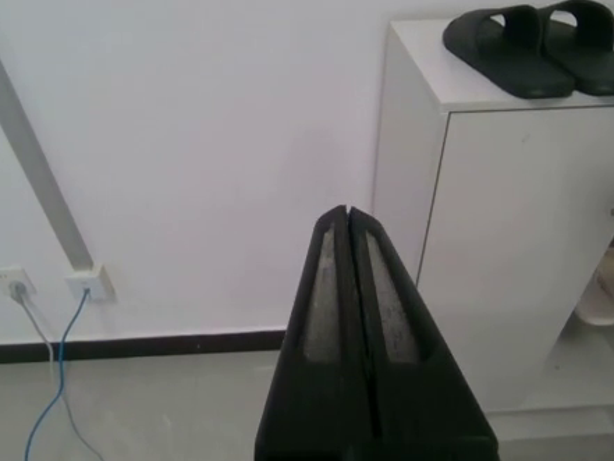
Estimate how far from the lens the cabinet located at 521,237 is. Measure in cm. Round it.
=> Looks like 60 cm.
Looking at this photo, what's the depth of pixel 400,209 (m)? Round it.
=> It's roughly 0.67 m from the lens.
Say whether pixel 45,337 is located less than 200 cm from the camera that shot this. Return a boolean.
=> true
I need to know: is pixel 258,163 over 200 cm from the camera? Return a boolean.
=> false
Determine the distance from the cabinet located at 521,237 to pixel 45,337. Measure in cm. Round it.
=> Looks like 105 cm.
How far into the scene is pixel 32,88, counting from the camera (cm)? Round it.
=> The camera is 72 cm from pixel 32,88.
